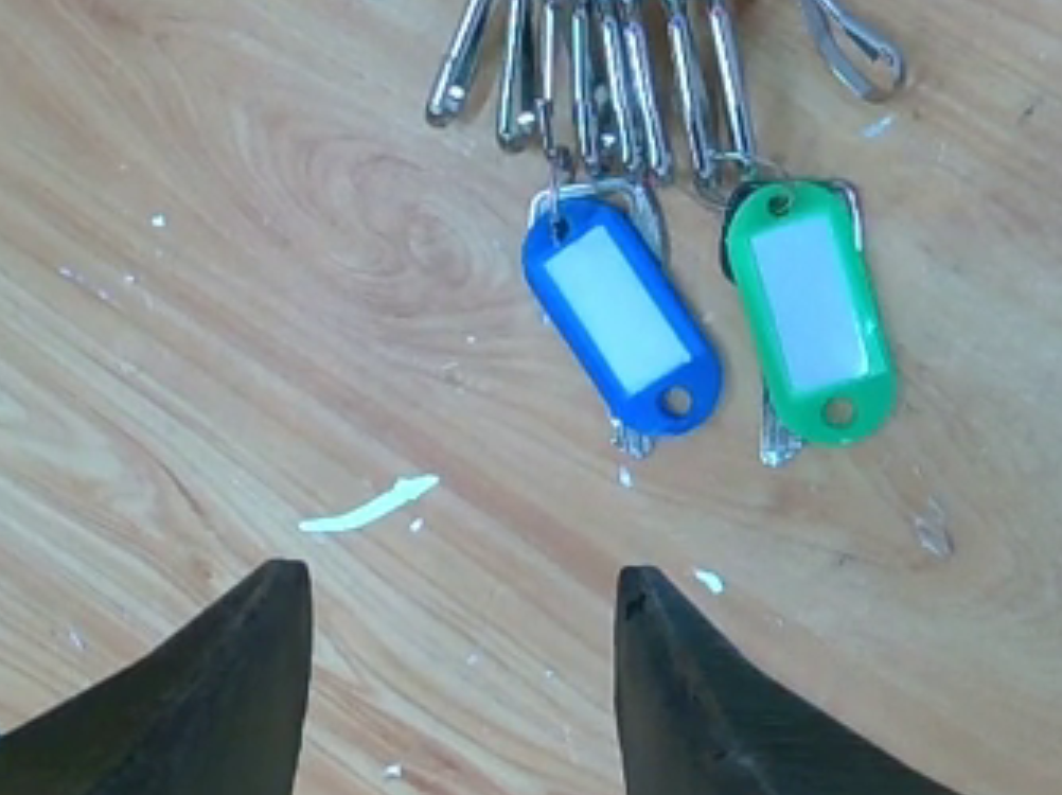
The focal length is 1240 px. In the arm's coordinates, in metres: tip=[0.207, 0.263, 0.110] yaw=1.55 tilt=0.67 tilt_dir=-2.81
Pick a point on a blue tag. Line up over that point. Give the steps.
Blue tag: at (621, 316)
Going straight down, the gripper lands at: (608, 419)
Gap right in the picture ≈ 0.003 m
Gap up in the picture ≈ 0.020 m
Picture right, in the arm's axes = (cos(yaw), sin(yaw)) = (cos(1.55), sin(1.55)) = (0.021, 1.000)
Picture up, in the arm's axes = (-sin(yaw), cos(yaw)) = (-1.000, 0.021)
Move = gap right * picture right + gap up * picture up = 0.003 * (0.021, 1.000) + 0.020 * (-1.000, 0.021) = (-0.020, 0.003) m
Target = tip + move = (0.207, 0.263) + (-0.020, 0.003) = (0.187, 0.266) m
Length of the move = sqrt((-0.020)^2 + 0.003^2) = 0.02022 m
Lined up before the move (within 0.02 m)? 0.02022 >= 0.02, so no
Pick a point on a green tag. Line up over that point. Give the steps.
Green tag: at (812, 310)
Going straight down, the gripper lands at: (608, 419)
Gap right in the picture ≈ 0.037 m
Gap up in the picture ≈ 0.023 m
Picture right, in the arm's axes = (cos(yaw), sin(yaw)) = (cos(1.55), sin(1.55)) = (0.021, 1.000)
Picture up, in the arm's axes = (-sin(yaw), cos(yaw)) = (-1.000, 0.021)
Move = gap right * picture right + gap up * picture up = 0.037 * (0.021, 1.000) + 0.023 * (-1.000, 0.021) = (-0.022, 0.037) m
Target = tip + move = (0.207, 0.263) + (-0.022, 0.037) = (0.185, 0.300) m
Length of the move = sqrt((-0.022)^2 + 0.037^2) = 0.043 m
Lined up before the move (within 0.02 m)? 0.043 >= 0.02, so no
